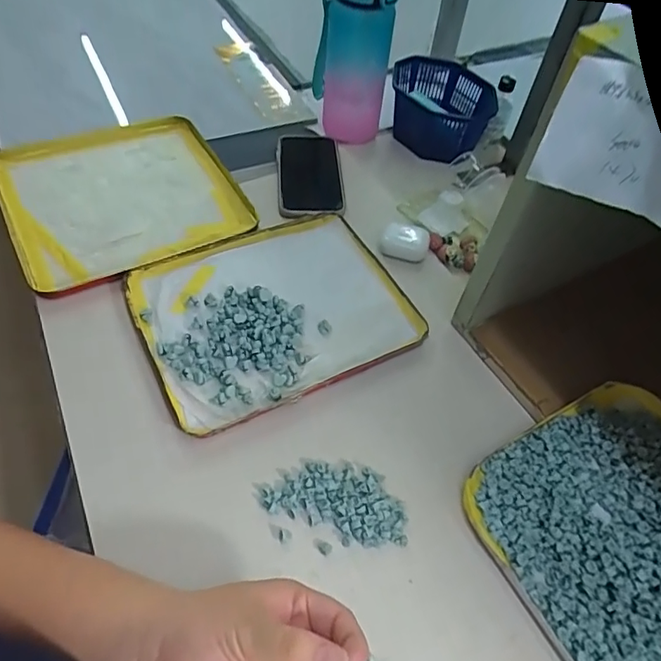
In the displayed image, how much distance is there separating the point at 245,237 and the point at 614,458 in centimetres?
41.1

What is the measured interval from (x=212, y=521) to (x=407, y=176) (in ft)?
1.692

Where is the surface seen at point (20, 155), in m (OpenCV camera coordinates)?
(-0.386, -0.218, 0.635)

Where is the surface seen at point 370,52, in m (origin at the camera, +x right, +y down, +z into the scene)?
(0.051, -0.359, 0.659)

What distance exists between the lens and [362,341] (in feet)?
1.577

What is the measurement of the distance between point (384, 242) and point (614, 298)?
0.301m

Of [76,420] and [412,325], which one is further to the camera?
[412,325]

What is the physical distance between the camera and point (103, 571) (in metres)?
0.323

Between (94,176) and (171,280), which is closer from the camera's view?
(171,280)

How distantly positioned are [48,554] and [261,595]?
0.148 m

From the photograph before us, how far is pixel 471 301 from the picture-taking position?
477 mm

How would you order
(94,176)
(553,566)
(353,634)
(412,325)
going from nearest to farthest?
(353,634) < (553,566) < (412,325) < (94,176)

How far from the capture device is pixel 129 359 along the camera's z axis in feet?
1.537

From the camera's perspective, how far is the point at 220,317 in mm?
487

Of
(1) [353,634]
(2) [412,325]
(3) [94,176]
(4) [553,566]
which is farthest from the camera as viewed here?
(3) [94,176]

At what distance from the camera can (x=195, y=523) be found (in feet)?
1.244

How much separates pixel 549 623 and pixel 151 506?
29.2 centimetres

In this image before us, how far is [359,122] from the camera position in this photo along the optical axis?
75.2cm

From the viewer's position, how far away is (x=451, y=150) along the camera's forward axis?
2.260 ft

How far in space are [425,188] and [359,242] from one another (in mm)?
164

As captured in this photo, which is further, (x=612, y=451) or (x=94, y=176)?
(x=94, y=176)

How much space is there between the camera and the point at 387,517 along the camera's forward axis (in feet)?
1.272

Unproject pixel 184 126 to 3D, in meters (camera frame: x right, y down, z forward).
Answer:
(-0.199, -0.277, 0.696)
